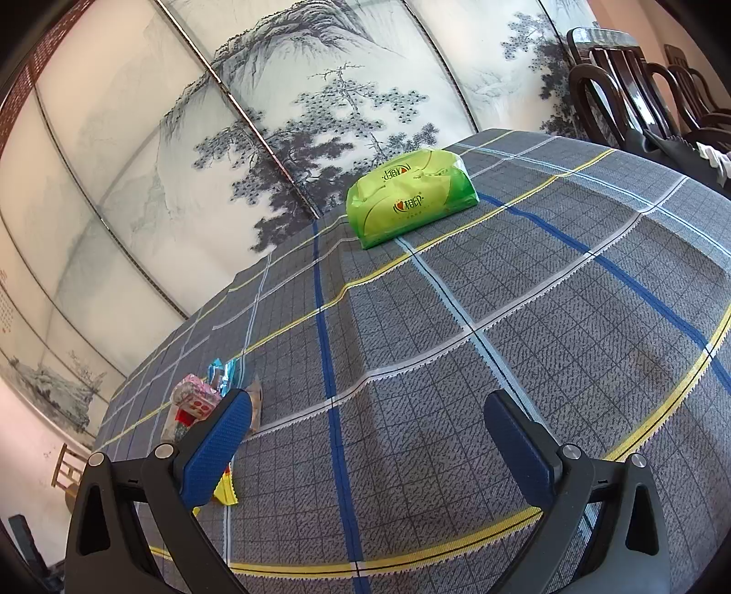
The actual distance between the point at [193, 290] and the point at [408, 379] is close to 75 centimeters.
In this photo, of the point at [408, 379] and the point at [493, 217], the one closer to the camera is the point at [408, 379].
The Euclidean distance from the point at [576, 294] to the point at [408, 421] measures 13 centimeters.
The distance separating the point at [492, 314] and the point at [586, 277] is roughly 7 centimeters.
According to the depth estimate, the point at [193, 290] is 69 centimeters from the camera.
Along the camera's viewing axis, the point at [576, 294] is 14 centimeters out.
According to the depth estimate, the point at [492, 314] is 16 centimeters from the camera.
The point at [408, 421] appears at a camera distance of 14 centimeters.
